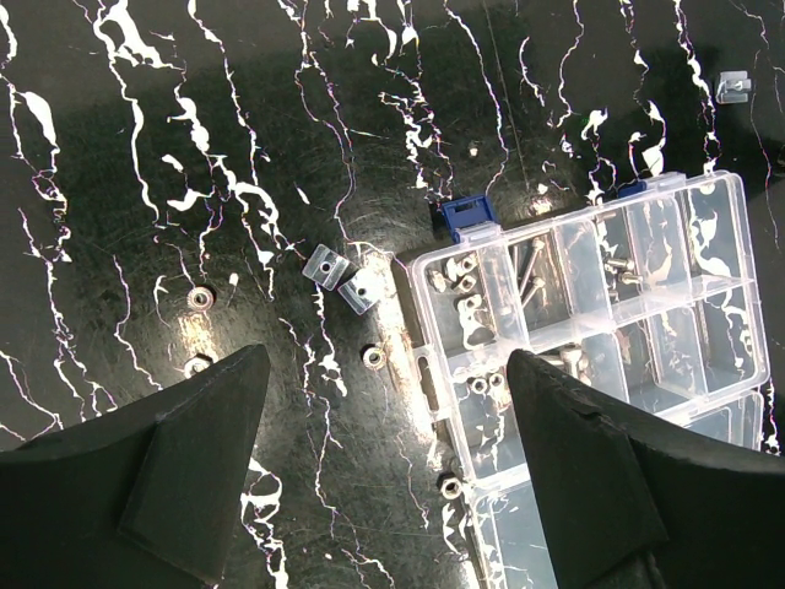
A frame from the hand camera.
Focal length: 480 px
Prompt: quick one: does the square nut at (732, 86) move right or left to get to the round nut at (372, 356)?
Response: left

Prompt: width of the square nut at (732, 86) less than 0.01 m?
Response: no

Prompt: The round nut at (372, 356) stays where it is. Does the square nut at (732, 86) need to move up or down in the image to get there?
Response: down

